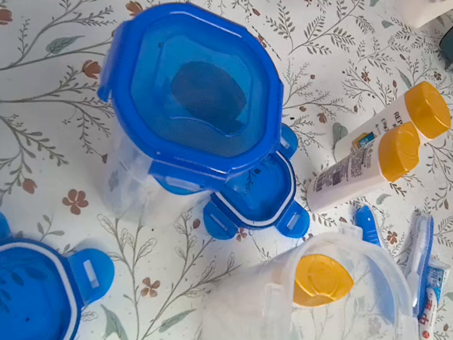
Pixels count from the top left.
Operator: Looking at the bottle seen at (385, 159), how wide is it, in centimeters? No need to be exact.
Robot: 3 centimeters
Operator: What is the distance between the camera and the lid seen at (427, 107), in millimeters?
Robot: 298 millimeters
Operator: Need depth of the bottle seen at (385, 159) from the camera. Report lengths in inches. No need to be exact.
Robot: 11 inches
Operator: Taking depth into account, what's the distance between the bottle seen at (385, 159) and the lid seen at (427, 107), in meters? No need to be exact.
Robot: 0.06 meters
